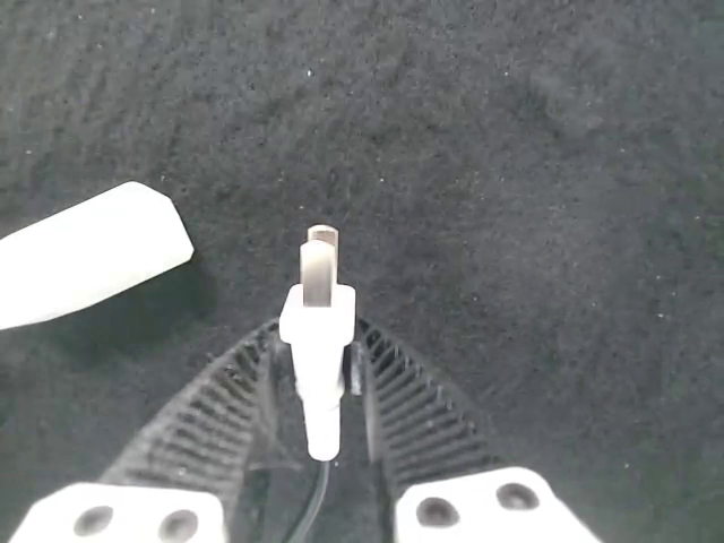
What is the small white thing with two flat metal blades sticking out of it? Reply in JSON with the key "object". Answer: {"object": "electrical plug"}
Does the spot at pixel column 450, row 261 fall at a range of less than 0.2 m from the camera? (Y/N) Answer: Y
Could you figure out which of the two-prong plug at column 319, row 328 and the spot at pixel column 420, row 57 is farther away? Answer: Of the two-prong plug at column 319, row 328 and the spot at pixel column 420, row 57, the camera is farther from the spot at pixel column 420, row 57.
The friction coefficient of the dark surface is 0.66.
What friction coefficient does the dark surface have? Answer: It's 0.66.
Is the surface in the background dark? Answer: Yes, it's dark.
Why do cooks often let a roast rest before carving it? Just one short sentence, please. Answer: Resting helps the meat hold on to its juices when it's cut.
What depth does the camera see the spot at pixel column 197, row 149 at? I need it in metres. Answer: The spot at pixel column 197, row 149 sits 0.153 m from the camera.
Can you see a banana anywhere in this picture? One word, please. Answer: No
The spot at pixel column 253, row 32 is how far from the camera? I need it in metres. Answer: The camera sees the spot at pixel column 253, row 32 at a depth of 0.152 m.
